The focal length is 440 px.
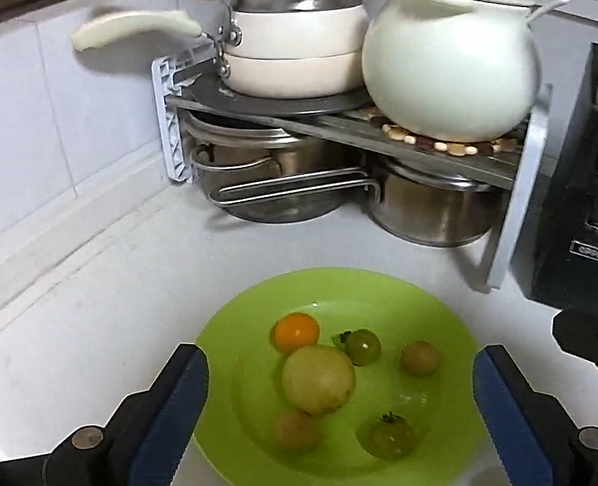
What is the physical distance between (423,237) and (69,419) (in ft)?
1.212

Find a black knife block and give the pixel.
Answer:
(570, 265)

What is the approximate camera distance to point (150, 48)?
17.82 inches

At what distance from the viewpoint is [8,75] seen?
324 millimetres

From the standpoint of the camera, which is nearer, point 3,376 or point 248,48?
point 3,376

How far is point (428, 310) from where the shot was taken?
349 millimetres

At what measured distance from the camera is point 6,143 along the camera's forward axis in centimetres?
34.9

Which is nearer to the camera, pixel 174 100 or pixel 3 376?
pixel 3 376

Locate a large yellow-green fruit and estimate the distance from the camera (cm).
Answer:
(318,378), 27.0 cm

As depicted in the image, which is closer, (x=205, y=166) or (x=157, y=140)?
(x=205, y=166)

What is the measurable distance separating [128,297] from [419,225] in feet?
0.961

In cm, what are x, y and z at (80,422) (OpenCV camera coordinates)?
(-17.0, 13.7, 28.8)

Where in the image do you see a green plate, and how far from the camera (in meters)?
(437, 322), 0.340 meters

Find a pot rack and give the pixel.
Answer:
[345,123]

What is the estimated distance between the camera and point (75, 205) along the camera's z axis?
1.437 ft

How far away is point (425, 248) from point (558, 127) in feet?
0.750

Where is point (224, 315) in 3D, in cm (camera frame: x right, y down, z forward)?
(-6.1, 5.8, 35.0)

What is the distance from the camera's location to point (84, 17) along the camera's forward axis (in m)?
0.366

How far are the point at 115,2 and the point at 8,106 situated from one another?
0.517 feet

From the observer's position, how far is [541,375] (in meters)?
0.307

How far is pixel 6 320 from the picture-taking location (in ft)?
1.200
